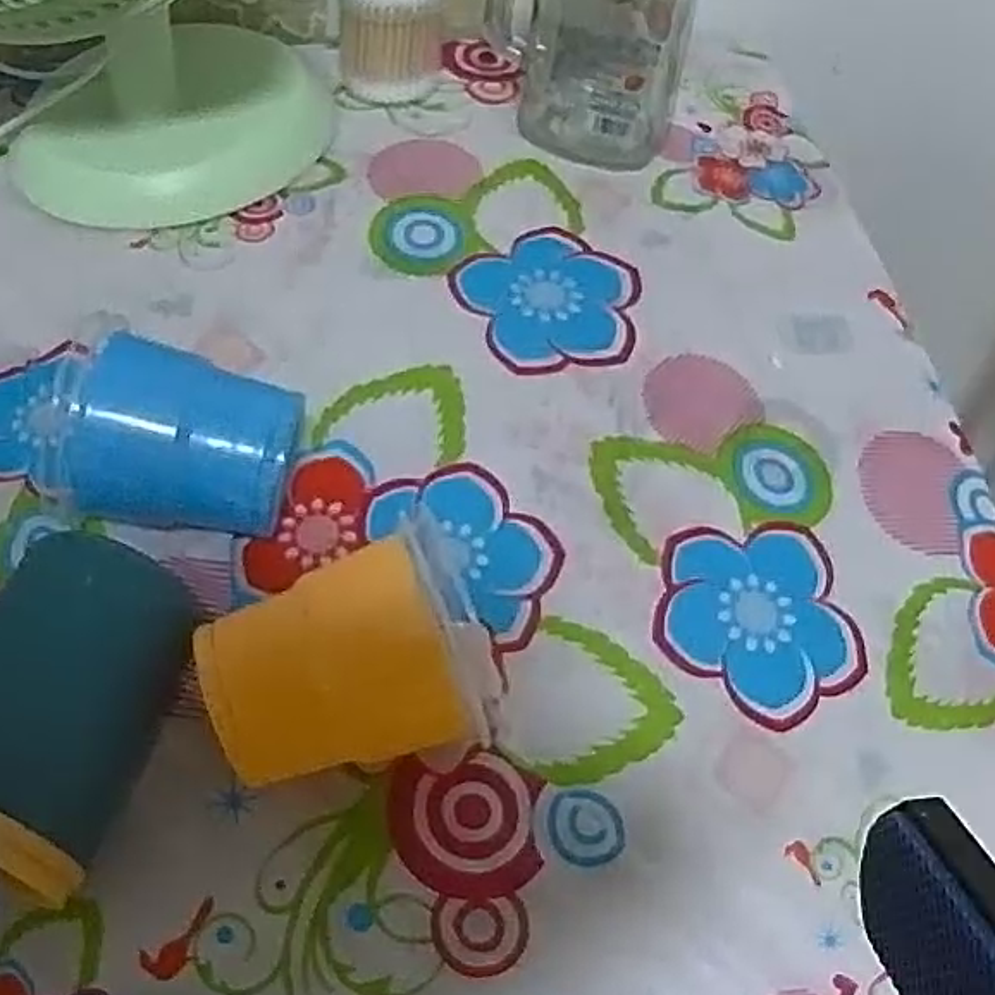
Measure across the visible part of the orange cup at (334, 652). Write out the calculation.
True size: about 6.0 cm
Edge pixels: (298, 581), (389, 762)
Size in the image = sqrt((389 - 298)^2 + (762 - 581)^2) = 203 px
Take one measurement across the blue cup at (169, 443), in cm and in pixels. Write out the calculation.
True size: about 8.4 cm
Edge pixels: (47, 407), (286, 478)
Size in the image = sqrt((286 - 47)^2 + (478 - 407)^2) = 249 px
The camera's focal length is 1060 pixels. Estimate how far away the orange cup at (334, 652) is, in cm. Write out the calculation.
Depth = focal length * true size / size in the image = 1060 * 6.0 / 203 = 31.3 cm
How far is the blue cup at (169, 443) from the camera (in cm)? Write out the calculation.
Depth = focal length * true size / size in the image = 1060 * 8.4 / 249 = 35.8 cm
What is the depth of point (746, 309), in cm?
46.5
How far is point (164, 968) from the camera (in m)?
0.29
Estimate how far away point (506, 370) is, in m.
0.44
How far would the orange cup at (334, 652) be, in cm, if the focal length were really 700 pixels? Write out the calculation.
Depth = focal length * true size / size in the image = 700 * 6.0 / 203 = 20.7 cm
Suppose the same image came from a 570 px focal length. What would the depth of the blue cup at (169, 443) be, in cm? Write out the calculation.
Depth = focal length * true size / size in the image = 570 * 8.4 / 249 = 19.2 cm
